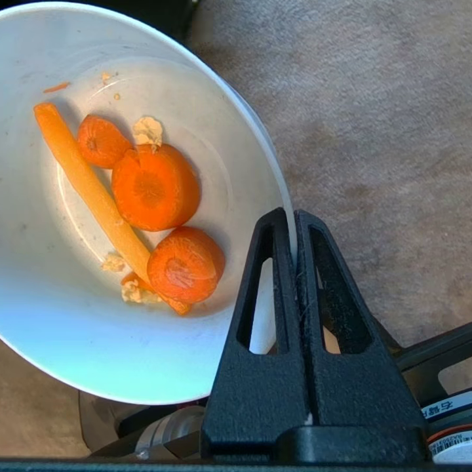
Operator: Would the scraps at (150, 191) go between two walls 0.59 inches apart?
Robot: no
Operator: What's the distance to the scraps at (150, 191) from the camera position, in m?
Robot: roughly 0.144 metres
